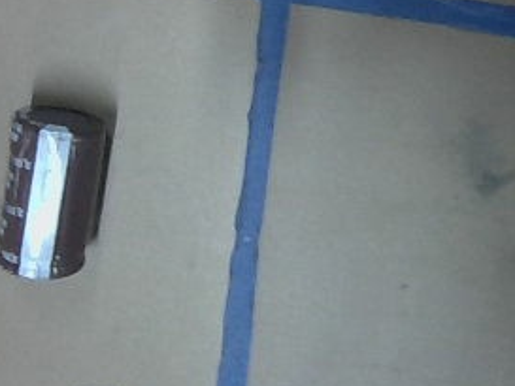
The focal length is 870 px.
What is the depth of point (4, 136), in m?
0.301
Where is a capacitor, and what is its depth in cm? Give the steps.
Location: (57, 142)
Opposite edges: (41, 280), (63, 108)
Apparent size = sqrt((63 - 41)^2 + (280 - 108)^2) = 173 px
Actual size ≈ 5.5 cm
Depth = focal length * actual size / apparent size = 870 * 5.5 / 173 = 27.7 cm
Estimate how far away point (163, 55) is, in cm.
29.2
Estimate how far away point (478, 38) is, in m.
0.283
